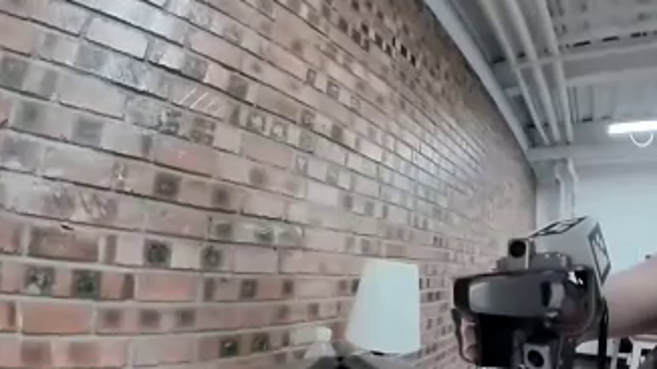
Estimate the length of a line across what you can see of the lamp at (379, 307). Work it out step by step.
True size ~ 13.7 cm
Opposite edges: (353, 307), (418, 307)
Size in the image = 418 - 353 = 65 px
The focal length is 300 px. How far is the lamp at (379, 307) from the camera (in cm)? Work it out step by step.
Depth = focal length * true size / size in the image = 300 * 13.7 / 65 = 63.2 cm
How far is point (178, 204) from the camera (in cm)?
54.7
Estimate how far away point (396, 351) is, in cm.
56.0
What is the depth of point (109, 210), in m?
0.458
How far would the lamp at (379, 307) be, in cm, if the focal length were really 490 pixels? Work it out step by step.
Depth = focal length * true size / size in the image = 490 * 13.7 / 65 = 103.3 cm
